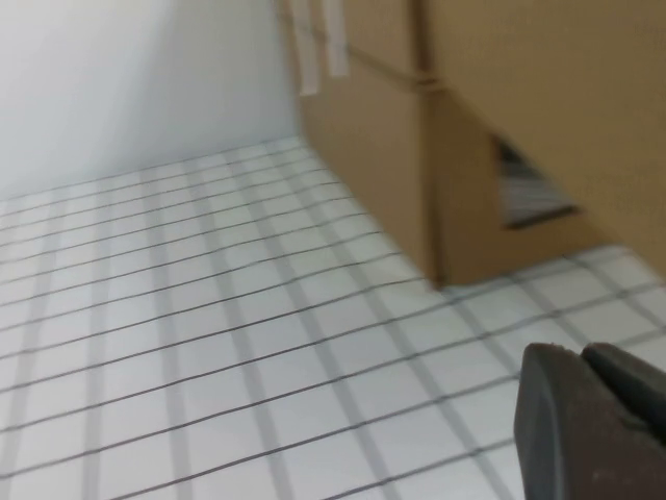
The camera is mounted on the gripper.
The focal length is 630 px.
<question>Let me know the depth of the spot at pixel (182, 461).
[A] 0.31m
[B] 0.52m</question>
<answer>A</answer>
<question>Tell me how far it is between the spot at pixel (81, 222) and the spot at pixel (295, 443).
[A] 2.37m
[B] 0.66m
[C] 1.25m
[D] 0.34m</question>
<answer>D</answer>
<question>Please tell me the depth of the spot at pixel (533, 248) as seen from the camera.
[A] 0.42m
[B] 0.65m</question>
<answer>A</answer>
<question>Where along the depth axis is the spot at pixel (436, 274), counting from the camera?
[A] 0.41m
[B] 1.46m
[C] 0.77m
[D] 0.22m</question>
<answer>A</answer>
<question>Is the pale wall @ (126, 73) farther from the camera than the spot at pixel (428, 398)?
[A] Yes
[B] No</question>
<answer>A</answer>
<question>the depth at the spot at pixel (295, 443)?
[A] 0.31m
[B] 0.18m</question>
<answer>A</answer>
